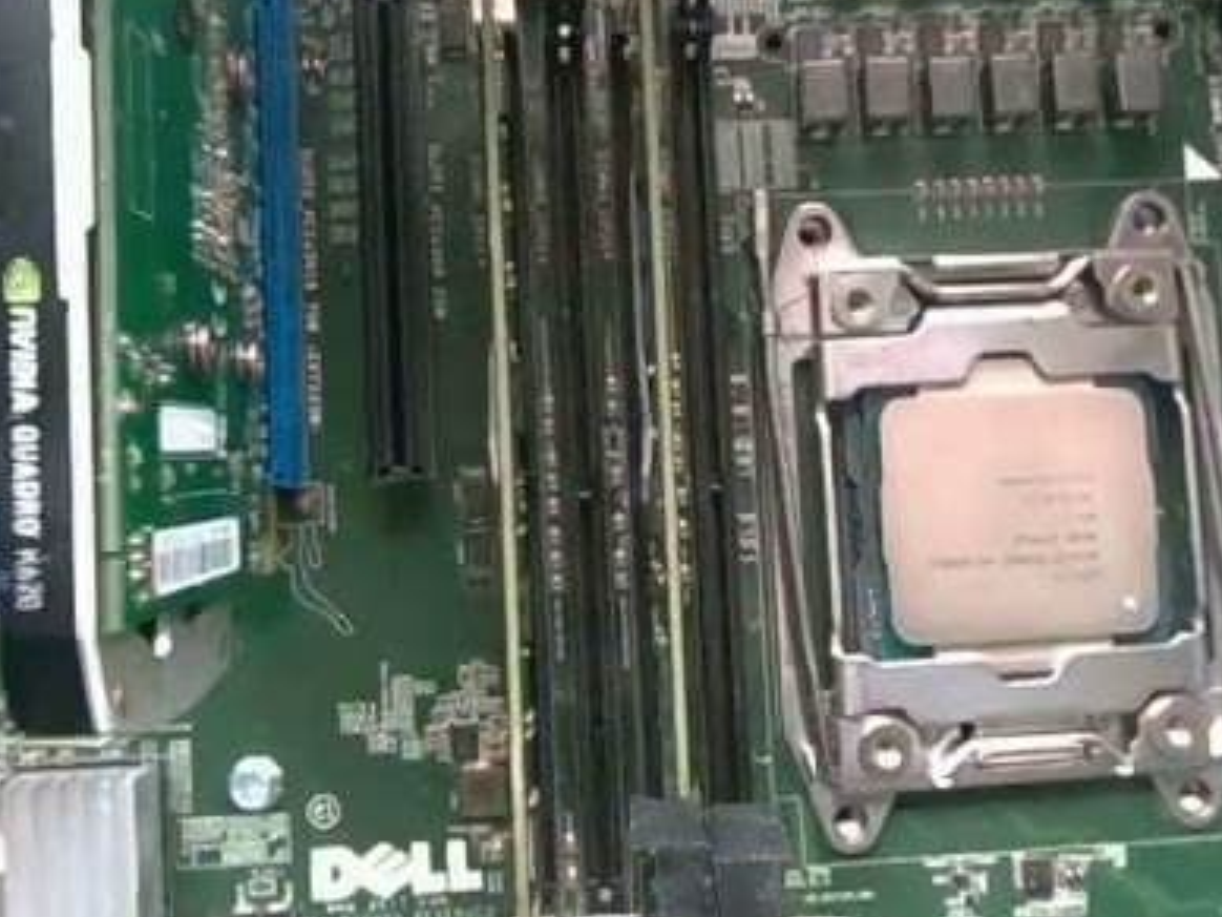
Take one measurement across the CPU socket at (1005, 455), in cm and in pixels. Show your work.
Physical size ~ 8.4 cm
Edge pixels: (991, 255), (1030, 783)
Size in the image = sqrt((1030 - 991)**2 + (783 - 255)**2) = 529 px
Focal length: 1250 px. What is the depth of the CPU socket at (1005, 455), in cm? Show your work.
Depth = focal length * physical size / size in the image = 1250 * 8.4 / 529 = 19.8 cm
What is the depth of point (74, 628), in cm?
12.8
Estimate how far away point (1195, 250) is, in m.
0.207
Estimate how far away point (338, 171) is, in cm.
20.2
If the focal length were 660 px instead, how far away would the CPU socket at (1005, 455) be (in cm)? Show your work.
Depth = focal length * physical size / size in the image = 660 * 8.4 / 529 = 10.5 cm
